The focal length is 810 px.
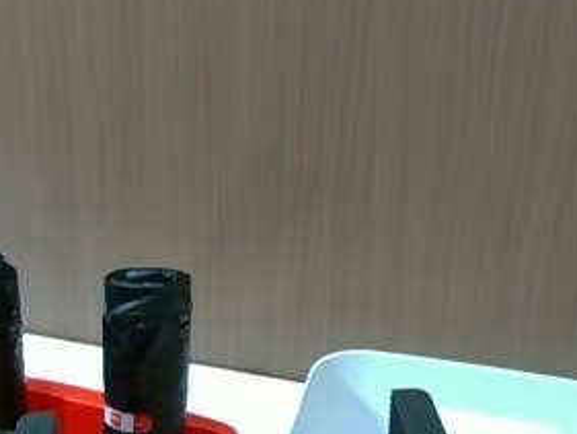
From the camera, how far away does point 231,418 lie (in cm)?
59.9

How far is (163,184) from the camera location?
61.3 cm

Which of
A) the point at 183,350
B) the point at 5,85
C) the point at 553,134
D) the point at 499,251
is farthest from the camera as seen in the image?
the point at 5,85

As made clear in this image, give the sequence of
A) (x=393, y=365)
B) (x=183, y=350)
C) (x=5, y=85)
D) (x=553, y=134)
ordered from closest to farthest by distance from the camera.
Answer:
(x=183, y=350), (x=393, y=365), (x=553, y=134), (x=5, y=85)

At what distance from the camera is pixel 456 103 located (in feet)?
1.79

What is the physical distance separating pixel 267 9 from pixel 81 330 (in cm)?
31.5

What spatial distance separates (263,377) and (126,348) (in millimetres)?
254

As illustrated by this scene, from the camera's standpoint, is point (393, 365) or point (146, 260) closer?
point (393, 365)

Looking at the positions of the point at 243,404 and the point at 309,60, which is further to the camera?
the point at 243,404

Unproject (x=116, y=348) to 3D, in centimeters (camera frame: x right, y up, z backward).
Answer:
(-8.8, -6.7, -41.2)

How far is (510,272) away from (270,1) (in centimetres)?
24.9

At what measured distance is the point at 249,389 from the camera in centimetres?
63.3

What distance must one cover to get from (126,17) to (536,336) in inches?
14.54

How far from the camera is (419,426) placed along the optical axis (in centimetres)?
15.2

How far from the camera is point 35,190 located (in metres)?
0.64

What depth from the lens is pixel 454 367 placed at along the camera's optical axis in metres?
0.45

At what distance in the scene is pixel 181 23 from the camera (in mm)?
566

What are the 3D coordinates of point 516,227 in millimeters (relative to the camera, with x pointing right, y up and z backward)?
(153, -6, -565)

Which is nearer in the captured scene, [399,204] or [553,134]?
[553,134]

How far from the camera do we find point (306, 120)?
0.57m

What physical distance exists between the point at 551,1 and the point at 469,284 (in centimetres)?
20.0

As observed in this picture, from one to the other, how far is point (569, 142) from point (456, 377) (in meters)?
0.18

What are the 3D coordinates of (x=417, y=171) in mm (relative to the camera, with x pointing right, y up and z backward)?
(88, 32, -566)
